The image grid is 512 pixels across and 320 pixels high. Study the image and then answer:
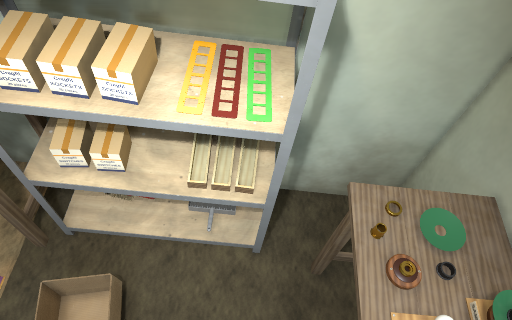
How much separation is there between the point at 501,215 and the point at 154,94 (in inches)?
48.00

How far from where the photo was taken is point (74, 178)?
1478mm

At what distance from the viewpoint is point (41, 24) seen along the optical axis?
108.0 centimetres

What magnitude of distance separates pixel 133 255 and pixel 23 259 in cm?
52.3

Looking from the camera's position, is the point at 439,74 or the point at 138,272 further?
the point at 138,272

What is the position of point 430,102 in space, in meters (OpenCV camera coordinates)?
(0.710, -0.234, 1.523)

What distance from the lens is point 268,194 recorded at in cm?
142.2

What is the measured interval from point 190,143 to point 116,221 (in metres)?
0.62

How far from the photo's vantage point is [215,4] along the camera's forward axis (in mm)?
1214

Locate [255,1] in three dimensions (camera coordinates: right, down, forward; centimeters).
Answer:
(-0.2, -50.7, 119.6)

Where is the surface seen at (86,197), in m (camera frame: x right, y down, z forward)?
(-0.878, 0.194, 1.939)

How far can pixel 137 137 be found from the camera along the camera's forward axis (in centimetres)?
161.3

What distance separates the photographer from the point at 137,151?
5.166ft

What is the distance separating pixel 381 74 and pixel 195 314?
4.432 ft

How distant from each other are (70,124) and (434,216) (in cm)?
137.4

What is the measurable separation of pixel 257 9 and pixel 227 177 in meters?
0.66

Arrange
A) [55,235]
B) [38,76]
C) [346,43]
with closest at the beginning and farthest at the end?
[38,76] → [346,43] → [55,235]

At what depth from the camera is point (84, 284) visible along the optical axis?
5.454ft

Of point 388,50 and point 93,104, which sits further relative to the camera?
point 388,50

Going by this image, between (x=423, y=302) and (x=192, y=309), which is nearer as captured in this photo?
(x=423, y=302)

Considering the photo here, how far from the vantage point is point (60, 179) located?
147.0 cm

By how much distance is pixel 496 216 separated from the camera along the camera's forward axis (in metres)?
1.27

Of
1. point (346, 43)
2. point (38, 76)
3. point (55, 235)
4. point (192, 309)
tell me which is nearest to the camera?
point (38, 76)
